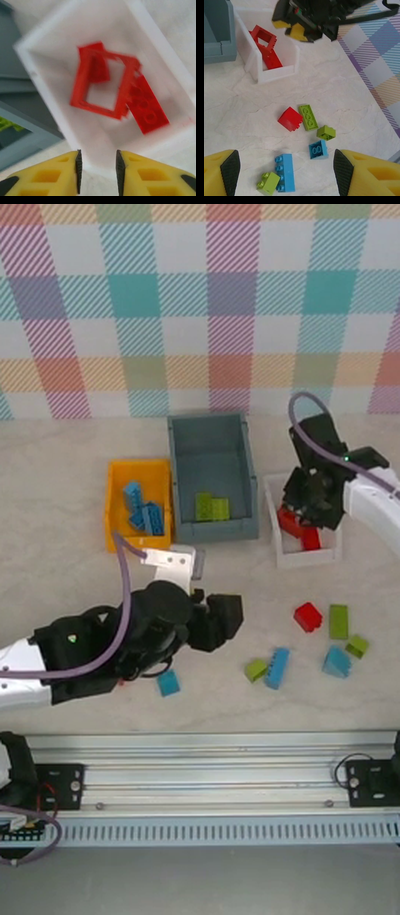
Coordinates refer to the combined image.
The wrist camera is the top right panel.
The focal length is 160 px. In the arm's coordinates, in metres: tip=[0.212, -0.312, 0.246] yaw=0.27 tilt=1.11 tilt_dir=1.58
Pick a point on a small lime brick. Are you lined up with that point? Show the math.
Small lime brick: at (268, 182)
Where the gripper would land if lowered straight down: (221, 189)
Error right in the picture: about 0.067 m
Error up in the picture: about 0.010 m
Picture right, in the arm's axes = (cos(yaw), sin(yaw)) = (cos(0.27), sin(0.27)) = (0.964, 0.267)
Picture up, in the arm's axes = (-sin(yaw), cos(yaw)) = (-0.267, 0.964)
Move = error right * picture right + error up * picture up = 0.067 * (0.964, 0.267) + 0.010 * (-0.267, 0.964) = (0.062, 0.028) m
Goal = tip + move = (0.212, -0.312) + (0.062, 0.028) = (0.274, -0.284) m
Distance to move = sqrt(0.062^2 + 0.028^2) = 0.068 m
Lined up (within 0.02 m)? 0.068 >= 0.02, so no
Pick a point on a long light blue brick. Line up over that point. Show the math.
Long light blue brick: at (285, 178)
Where the gripper would land if lowered straight down: (221, 189)
Error right in the picture: about 0.097 m
Error up in the picture: about 0.018 m
Picture right, in the arm's axes = (cos(yaw), sin(yaw)) = (cos(0.27), sin(0.27)) = (0.964, 0.267)
Picture up, in the arm's axes = (-sin(yaw), cos(yaw)) = (-0.267, 0.964)
Move = error right * picture right + error up * picture up = 0.097 * (0.964, 0.267) + 0.018 * (-0.267, 0.964) = (0.089, 0.043) m
Goal = tip + move = (0.212, -0.312) + (0.089, 0.043) = (0.301, -0.269) m
Distance to move = sqrt(0.089^2 + 0.043^2) = 0.099 m
Lined up to begin with (within 0.02 m)? 0.099 >= 0.02, so no
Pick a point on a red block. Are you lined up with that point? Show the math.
Red block: at (290, 119)
Where the gripper would land if lowered straight down: (221, 189)
Error right in the picture: about 0.110 m
Error up in the picture: about 0.134 m
Picture right, in the arm's axes = (cos(yaw), sin(yaw)) = (cos(0.27), sin(0.27)) = (0.964, 0.267)
Picture up, in the arm's axes = (-sin(yaw), cos(yaw)) = (-0.267, 0.964)
Move = error right * picture right + error up * picture up = 0.110 * (0.964, 0.267) + 0.134 * (-0.267, 0.964) = (0.070, 0.159) m
Goal = tip + move = (0.212, -0.312) + (0.070, 0.159) = (0.282, -0.153) m
Distance to move = sqrt(0.070^2 + 0.159^2) = 0.174 m
Lined up (within 0.02 m)? 0.174 >= 0.02, so no
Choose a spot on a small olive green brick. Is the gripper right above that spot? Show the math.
Small olive green brick: at (325, 132)
Where the gripper would land if lowered straight down: (221, 189)
Error right in the picture: about 0.197 m
Error up in the picture: about 0.117 m
Picture right, in the arm's axes = (cos(yaw), sin(yaw)) = (cos(0.27), sin(0.27)) = (0.964, 0.267)
Picture up, in the arm's axes = (-sin(yaw), cos(yaw)) = (-0.267, 0.964)
Move = error right * picture right + error up * picture up = 0.197 * (0.964, 0.267) + 0.117 * (-0.267, 0.964) = (0.159, 0.165) m
Goal = tip + move = (0.212, -0.312) + (0.159, 0.165) = (0.371, -0.147) m
Distance to move = sqrt(0.159^2 + 0.165^2) = 0.229 m
Lined up (within 0.02 m)? 0.229 >= 0.02, so no
